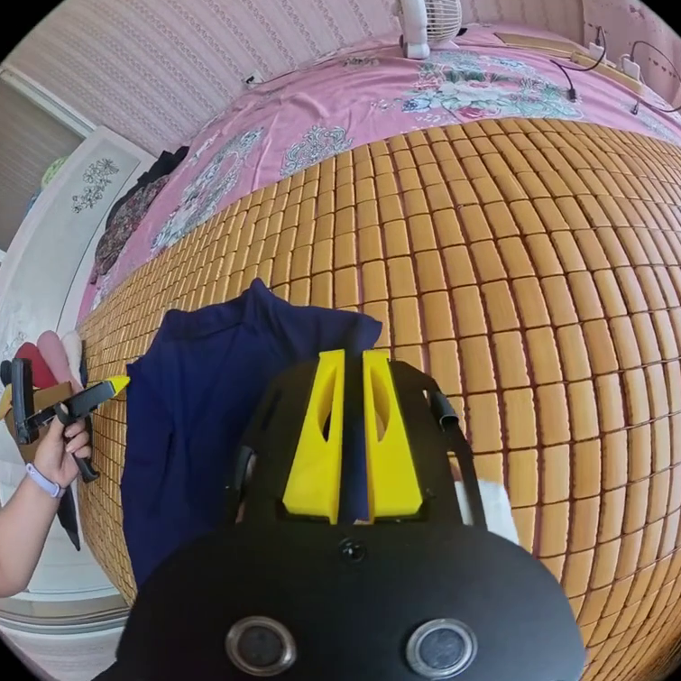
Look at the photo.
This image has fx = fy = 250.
How much distance separates the camera from the surface at x=203, y=253?
[A] 18 cm [B] 38 cm

[B] 38 cm

Say which is nearer to the lens: the surface at x=359, y=228 or the surface at x=406, y=273.
[A] the surface at x=359, y=228 [B] the surface at x=406, y=273

[B] the surface at x=406, y=273

Now determine: the surface at x=455, y=358 or the surface at x=370, y=178, which is farther from the camera?
[A] the surface at x=455, y=358 [B] the surface at x=370, y=178

[B] the surface at x=370, y=178

what's the real distance the surface at x=406, y=273 to the surface at x=226, y=184
[A] 47 cm [B] 10 cm [C] 28 cm [D] 17 cm

[A] 47 cm

Give me the direct distance from the surface at x=359, y=228 to the surface at x=304, y=274.
[A] 4 cm [B] 7 cm

[B] 7 cm

Looking at this photo, is the surface at x=226, y=184 or the surface at x=304, y=274 farther from where the picture was taken?
[A] the surface at x=226, y=184 [B] the surface at x=304, y=274

[A] the surface at x=226, y=184

Not the pixel distance, the real one: how far is the surface at x=370, y=178 from the surface at x=203, y=253?
[A] 29 cm [B] 20 cm [C] 61 cm [D] 42 cm

[A] 29 cm

